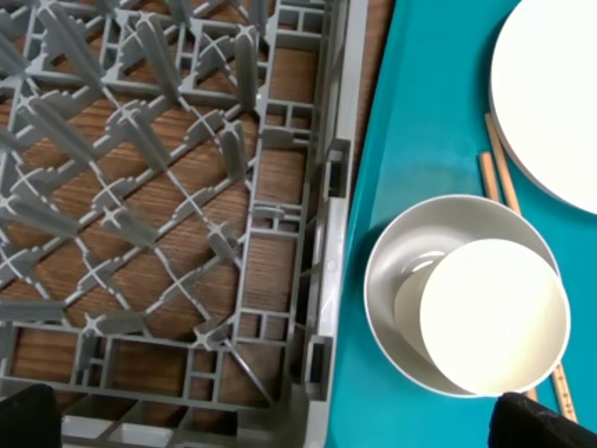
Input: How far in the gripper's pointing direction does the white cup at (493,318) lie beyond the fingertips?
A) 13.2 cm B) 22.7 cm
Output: A) 13.2 cm
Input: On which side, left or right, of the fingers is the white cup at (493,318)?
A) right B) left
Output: A) right
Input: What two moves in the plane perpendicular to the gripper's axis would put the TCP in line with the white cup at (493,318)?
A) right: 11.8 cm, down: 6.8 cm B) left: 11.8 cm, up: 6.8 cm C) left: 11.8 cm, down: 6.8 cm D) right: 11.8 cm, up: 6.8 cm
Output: A) right: 11.8 cm, down: 6.8 cm
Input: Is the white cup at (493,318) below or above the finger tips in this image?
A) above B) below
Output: A) above
